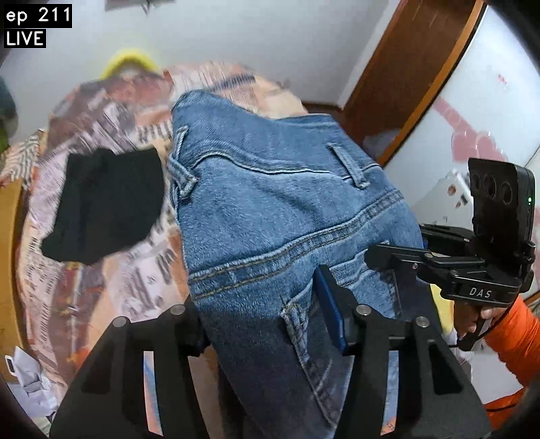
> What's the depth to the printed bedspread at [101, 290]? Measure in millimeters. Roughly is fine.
220 mm
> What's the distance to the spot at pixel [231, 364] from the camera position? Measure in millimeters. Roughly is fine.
72 mm
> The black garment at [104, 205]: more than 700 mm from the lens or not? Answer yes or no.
no
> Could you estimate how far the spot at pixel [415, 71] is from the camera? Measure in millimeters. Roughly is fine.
1119 mm
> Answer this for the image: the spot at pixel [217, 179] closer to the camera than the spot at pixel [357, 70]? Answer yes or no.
yes
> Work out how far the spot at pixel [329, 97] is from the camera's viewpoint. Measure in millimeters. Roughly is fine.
1939 mm
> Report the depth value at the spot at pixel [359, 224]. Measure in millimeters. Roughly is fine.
141 mm
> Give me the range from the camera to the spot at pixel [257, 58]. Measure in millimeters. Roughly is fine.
1199 mm
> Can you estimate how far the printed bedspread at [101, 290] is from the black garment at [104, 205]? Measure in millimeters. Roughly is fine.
156 mm
